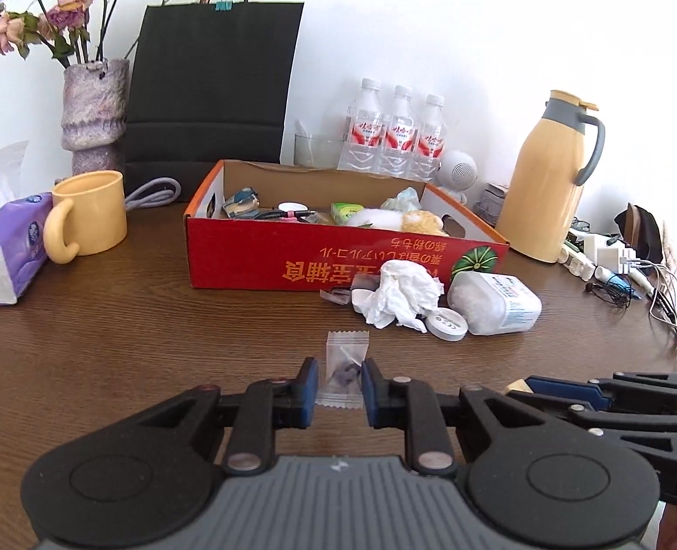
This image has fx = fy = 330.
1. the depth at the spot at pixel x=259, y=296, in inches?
11.4 inches.
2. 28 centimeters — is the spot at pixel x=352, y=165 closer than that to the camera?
No.
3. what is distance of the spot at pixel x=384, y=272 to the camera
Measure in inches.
11.2 inches.
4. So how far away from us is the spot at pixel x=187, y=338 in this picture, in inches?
9.0 inches.
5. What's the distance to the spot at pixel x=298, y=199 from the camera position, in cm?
48.5 centimeters.
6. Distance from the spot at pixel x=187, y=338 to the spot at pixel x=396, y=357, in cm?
16.5 centimeters.
